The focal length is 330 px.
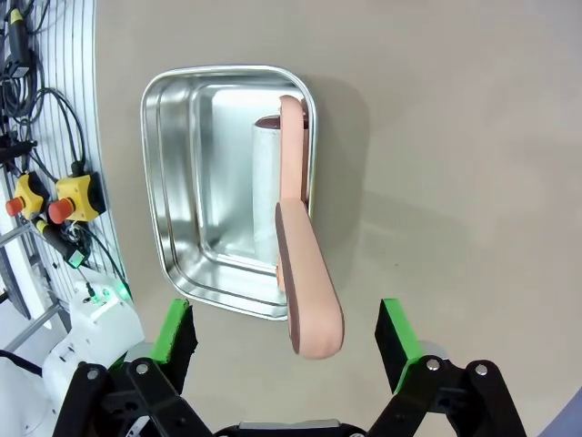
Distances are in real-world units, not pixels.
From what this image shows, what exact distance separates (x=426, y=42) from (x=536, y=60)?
0.085 meters

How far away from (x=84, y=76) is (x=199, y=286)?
45.0 cm

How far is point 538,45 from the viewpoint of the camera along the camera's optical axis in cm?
16.1

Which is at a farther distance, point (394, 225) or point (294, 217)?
point (394, 225)

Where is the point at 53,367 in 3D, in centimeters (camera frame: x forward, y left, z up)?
(47.2, 45.6, -27.1)

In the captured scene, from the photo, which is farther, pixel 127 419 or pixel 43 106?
pixel 43 106

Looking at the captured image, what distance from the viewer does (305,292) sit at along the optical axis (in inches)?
4.82

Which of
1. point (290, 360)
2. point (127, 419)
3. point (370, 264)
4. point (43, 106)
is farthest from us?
point (43, 106)

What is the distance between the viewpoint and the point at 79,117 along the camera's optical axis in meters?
0.487

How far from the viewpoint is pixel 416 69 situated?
0.656 feet

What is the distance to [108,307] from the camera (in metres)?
0.610

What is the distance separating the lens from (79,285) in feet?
2.183

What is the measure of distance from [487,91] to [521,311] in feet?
0.644

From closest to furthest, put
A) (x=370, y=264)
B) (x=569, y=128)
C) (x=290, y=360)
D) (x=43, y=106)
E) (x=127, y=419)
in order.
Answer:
1. (x=127, y=419)
2. (x=569, y=128)
3. (x=370, y=264)
4. (x=290, y=360)
5. (x=43, y=106)

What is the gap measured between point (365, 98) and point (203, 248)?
7.79 inches

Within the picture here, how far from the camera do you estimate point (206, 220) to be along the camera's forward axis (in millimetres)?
300

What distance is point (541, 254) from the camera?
0.220 metres

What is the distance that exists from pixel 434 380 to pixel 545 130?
20.8 cm

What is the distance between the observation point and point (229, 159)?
0.891 feet

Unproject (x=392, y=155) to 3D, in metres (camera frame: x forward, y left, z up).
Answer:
(0.230, -0.073, 0.051)

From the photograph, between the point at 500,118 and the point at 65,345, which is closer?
the point at 500,118

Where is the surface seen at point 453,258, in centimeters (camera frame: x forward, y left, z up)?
(24.7, -13.2, -2.7)

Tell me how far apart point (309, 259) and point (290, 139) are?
83 millimetres
